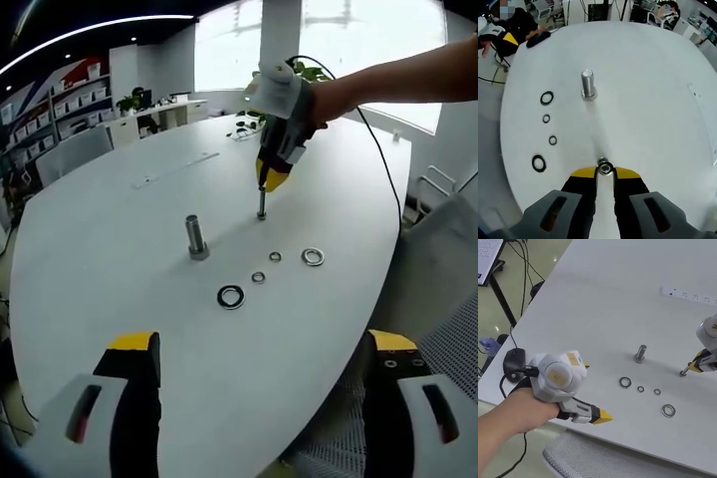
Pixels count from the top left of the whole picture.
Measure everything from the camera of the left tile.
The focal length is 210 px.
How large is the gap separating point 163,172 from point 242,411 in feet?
1.913

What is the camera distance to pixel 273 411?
148 millimetres

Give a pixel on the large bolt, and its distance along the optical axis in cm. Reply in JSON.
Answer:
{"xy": [195, 236], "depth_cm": 28.2}

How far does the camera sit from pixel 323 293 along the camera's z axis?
250mm

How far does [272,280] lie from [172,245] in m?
0.167

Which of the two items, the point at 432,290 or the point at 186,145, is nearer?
the point at 432,290

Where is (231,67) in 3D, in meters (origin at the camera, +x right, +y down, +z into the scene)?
(-0.187, -2.754, 2.550)

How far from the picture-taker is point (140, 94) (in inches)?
94.65

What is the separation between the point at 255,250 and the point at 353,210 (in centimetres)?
24.2

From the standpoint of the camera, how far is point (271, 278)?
0.274 m

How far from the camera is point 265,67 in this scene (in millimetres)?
177

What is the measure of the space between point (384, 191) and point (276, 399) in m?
0.562

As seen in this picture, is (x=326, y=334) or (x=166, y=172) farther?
(x=166, y=172)

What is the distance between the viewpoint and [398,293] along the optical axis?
0.240m

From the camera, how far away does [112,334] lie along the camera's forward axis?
21.0cm

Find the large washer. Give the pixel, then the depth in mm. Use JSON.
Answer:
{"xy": [231, 295], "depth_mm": 256}

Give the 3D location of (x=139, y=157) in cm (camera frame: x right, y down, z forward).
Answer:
(-39.0, -31.1, 70.5)

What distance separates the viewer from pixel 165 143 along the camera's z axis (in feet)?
2.657

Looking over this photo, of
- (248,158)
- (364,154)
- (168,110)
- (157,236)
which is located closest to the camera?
(157,236)
